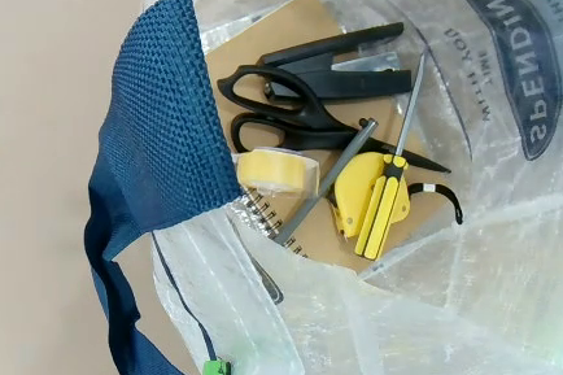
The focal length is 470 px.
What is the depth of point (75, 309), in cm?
36.9
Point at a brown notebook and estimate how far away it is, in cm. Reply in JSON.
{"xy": [302, 34], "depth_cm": 34.3}
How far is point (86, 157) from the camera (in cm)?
36.0
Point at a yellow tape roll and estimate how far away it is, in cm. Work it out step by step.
Pixel: (276, 170)
Edge pixels: (272, 197), (281, 150)
Apparent span = √((281 - 272)² + (197 - 150)²) = 48 px
True span ≈ 3.7 cm
Depth = focal length × true span / apparent span = 470 × 3.7 / 48 = 36.2 cm
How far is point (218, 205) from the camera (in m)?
0.11
